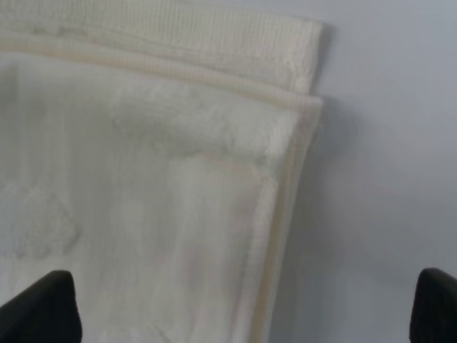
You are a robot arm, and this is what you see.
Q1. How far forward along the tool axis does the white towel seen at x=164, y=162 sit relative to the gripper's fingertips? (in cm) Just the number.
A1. 4.1

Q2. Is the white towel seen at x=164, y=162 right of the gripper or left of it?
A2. left

